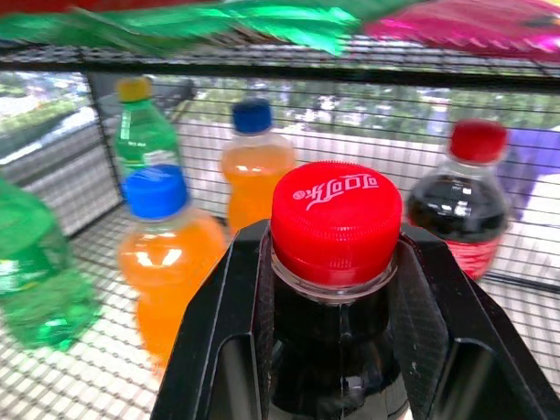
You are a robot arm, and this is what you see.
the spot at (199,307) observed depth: 63 millimetres
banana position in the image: Not visible
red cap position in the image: (337,222)
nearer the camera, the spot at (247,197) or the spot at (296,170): The spot at (296,170)
